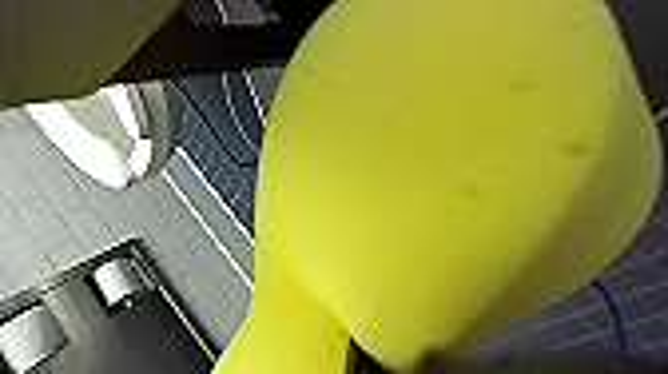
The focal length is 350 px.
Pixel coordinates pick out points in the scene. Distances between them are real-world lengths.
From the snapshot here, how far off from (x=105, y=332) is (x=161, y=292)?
0.485 feet

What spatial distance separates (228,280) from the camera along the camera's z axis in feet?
3.371

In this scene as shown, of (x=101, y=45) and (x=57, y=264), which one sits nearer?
(x=101, y=45)

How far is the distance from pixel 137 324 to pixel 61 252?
248 millimetres

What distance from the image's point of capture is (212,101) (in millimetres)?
1023

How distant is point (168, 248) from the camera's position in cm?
97.7

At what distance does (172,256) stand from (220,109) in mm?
443

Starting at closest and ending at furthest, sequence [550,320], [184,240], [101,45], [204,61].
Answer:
[101,45]
[204,61]
[550,320]
[184,240]

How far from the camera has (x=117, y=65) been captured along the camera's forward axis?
0.353 feet

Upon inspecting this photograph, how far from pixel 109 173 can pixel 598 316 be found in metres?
1.009

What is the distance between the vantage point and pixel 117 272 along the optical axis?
2.680ft

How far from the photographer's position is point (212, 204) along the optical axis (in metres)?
1.145

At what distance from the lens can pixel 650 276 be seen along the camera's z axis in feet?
2.060

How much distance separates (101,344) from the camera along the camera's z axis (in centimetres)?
74.7

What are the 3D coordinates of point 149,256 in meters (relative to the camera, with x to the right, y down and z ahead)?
(-0.471, 0.178, 0.928)

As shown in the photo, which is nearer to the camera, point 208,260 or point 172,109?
point 172,109

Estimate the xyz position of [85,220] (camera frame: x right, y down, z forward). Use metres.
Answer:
(-0.614, 0.079, 0.886)
